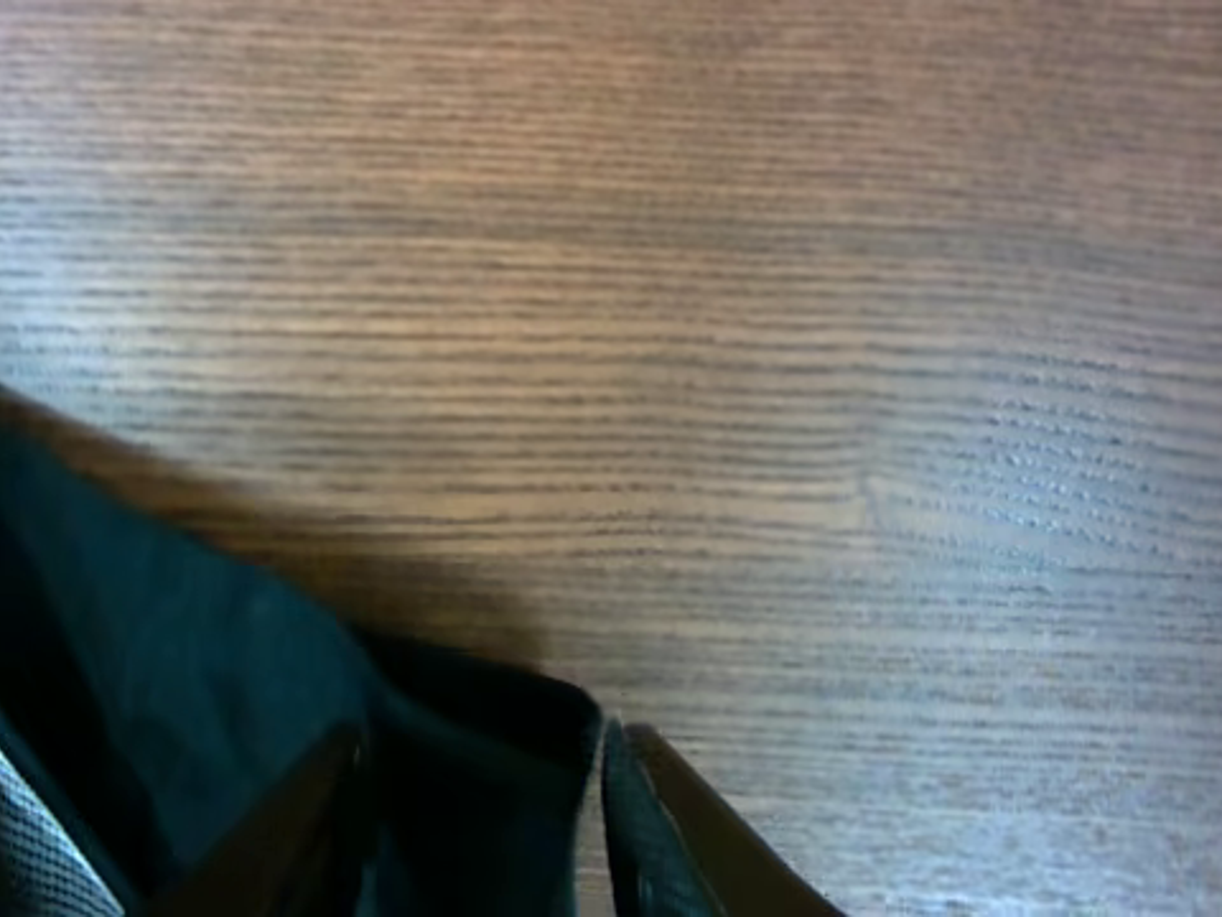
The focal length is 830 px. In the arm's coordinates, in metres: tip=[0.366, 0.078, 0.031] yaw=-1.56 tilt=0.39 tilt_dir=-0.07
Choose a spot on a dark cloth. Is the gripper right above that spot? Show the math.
Dark cloth: at (156, 673)
Where the gripper would land: (483, 659)
Offset right in the image ≈ -0.054 m
Offset up in the image ≈ -0.002 m
Image right, in the arm's axes = (cos(yaw), sin(yaw)) = (cos(-1.56), sin(-1.56)) = (0.011, -1.000)
Image up, in the arm's axes = (-sin(yaw), cos(yaw)) = (1.000, 0.011)
Move = offset right × image right + offset up × image up = -0.054 × (0.011, -1.000) + (-0.002) × (1.000, 0.011) = (-0.003, 0.054) m
Target = tip + move = (0.366, 0.078) + (-0.003, 0.054) = (0.363, 0.132) m
Length of the move = √((-0.003)² + 0.054²) = 0.054 m
Lined up (within 0.02 m)? 0.054 ≥ 0.02, so no
